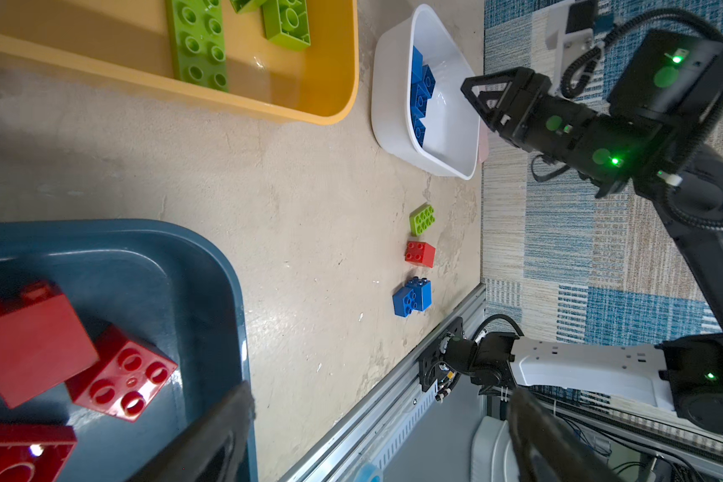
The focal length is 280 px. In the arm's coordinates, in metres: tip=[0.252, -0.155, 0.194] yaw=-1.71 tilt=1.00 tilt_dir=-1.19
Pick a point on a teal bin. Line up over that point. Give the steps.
Teal bin: at (167, 279)
Spot straight below the gripper: (205, 324)
Error right in the picture ≈ -0.011 m
Error up in the picture ≈ 0.026 m
Picture right, in the arm's axes = (cos(yaw), sin(yaw)) = (cos(-1.71), sin(-1.71)) = (-0.139, -0.990)
Picture up, in the arm's axes = (-sin(yaw), cos(yaw)) = (0.990, -0.139)
Move = error right × picture right + error up × picture up = -0.011 × (-0.139, -0.990) + 0.026 × (0.990, -0.139) = (0.027, 0.007) m
Goal = tip + move = (0.252, -0.155) + (0.027, 0.007) = (0.279, -0.148) m
Distance to move = √(0.027² + 0.007²) = 0.028 m
Lined up before the move (within 0.02 m)? 0.028 ≥ 0.02, so no
